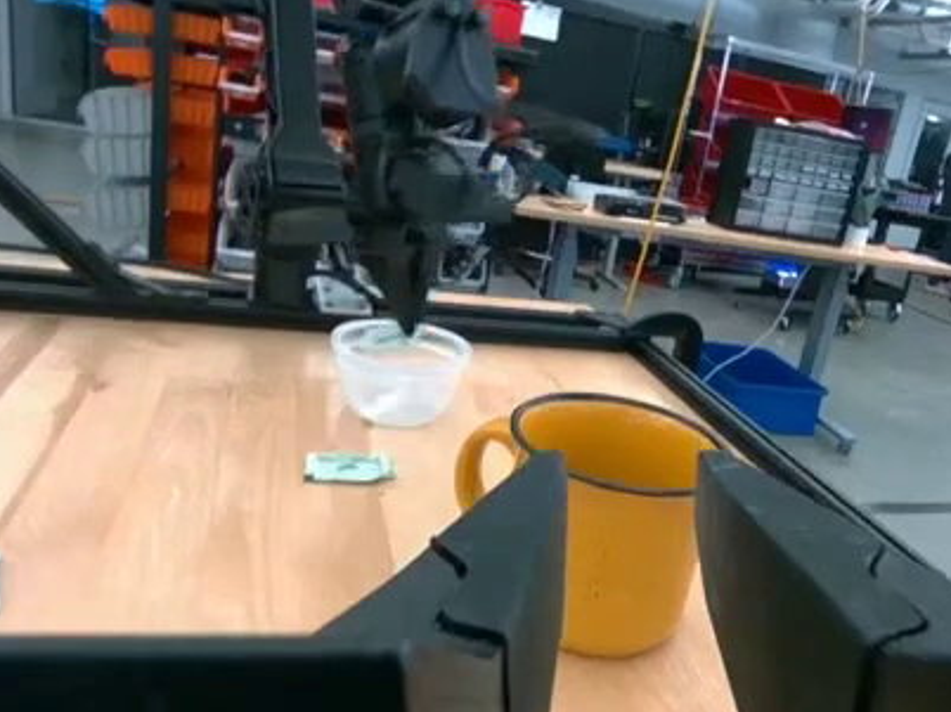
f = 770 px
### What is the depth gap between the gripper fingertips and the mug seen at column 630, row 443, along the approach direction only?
11.1 in

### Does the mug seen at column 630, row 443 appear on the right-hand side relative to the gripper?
Yes

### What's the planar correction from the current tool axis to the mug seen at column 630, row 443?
Right: 1.2 in / down: 5.6 in

